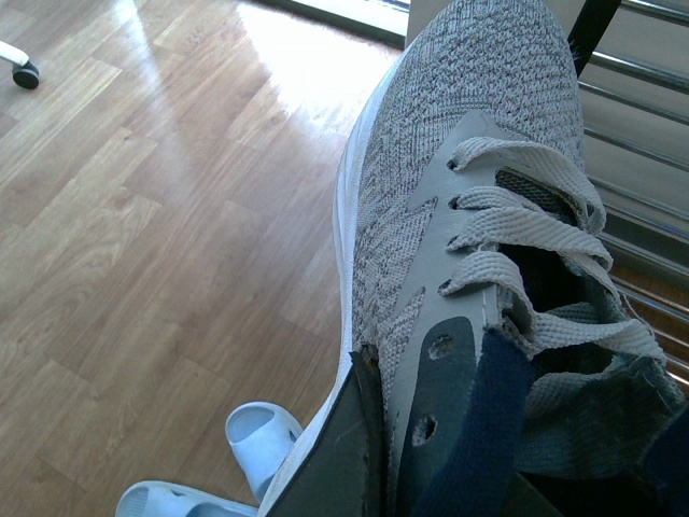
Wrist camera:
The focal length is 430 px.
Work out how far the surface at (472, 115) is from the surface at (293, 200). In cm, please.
Approx. 68.7 centimetres.
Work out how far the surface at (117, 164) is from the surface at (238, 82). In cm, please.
Approx. 31.2 centimetres.
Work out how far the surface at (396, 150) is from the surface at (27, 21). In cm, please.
Approx. 136.0 centimetres.
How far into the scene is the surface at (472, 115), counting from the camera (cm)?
Approx. 12.4 centimetres.
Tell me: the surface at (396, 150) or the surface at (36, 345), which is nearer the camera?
The surface at (396, 150).
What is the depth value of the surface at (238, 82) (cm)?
Approx. 94.3 centimetres.
